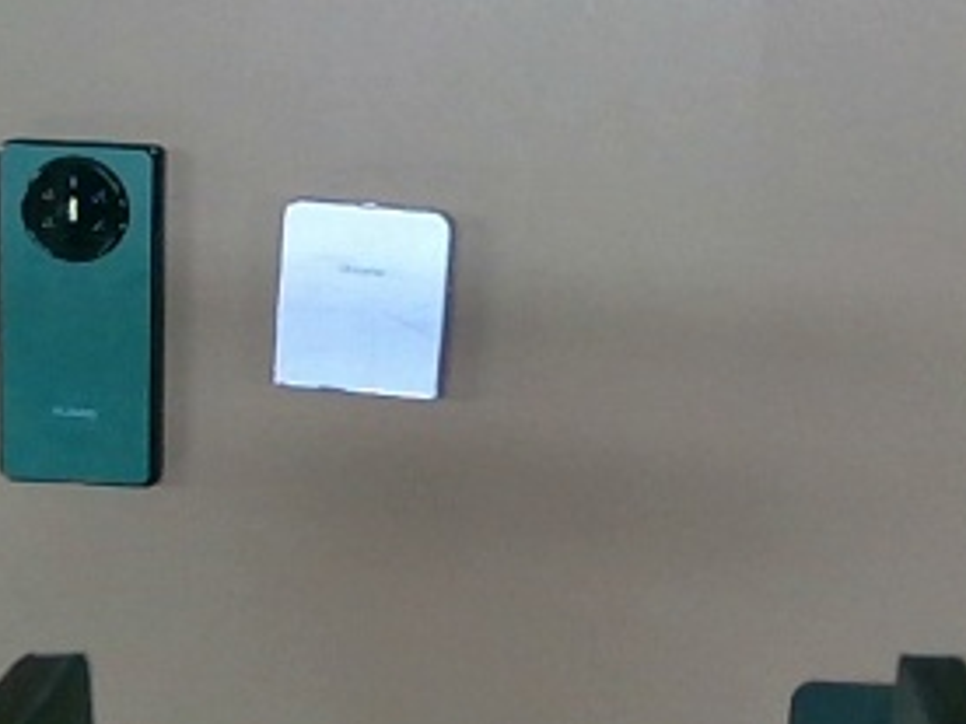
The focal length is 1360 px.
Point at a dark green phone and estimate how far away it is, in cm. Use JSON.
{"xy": [75, 204], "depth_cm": 60.0}
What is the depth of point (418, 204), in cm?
61.6
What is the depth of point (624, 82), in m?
0.611
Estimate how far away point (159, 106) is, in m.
0.608
